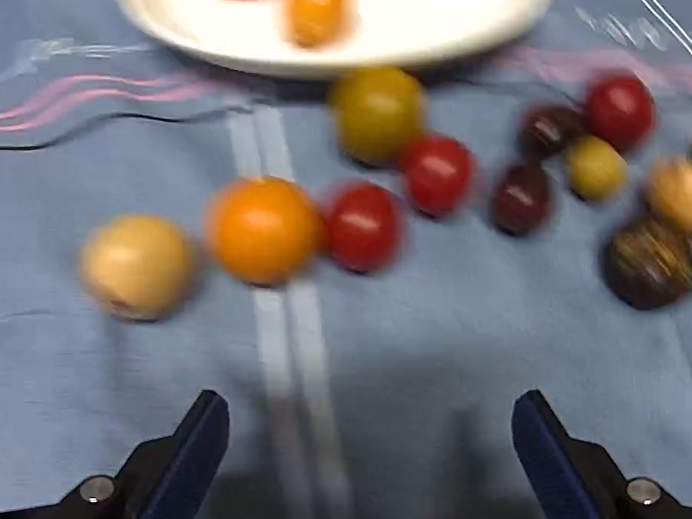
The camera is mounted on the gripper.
> To slide the dark brown round fruit at [647, 260] toward the red fruit at [438, 166], which way should I push it, left or right, from the camera's view?
left
> Which way would a fan aimed from the dark brown round fruit at [647, 260] at the red fruit at [438, 166] push the air, right or left as seen by the camera?
left
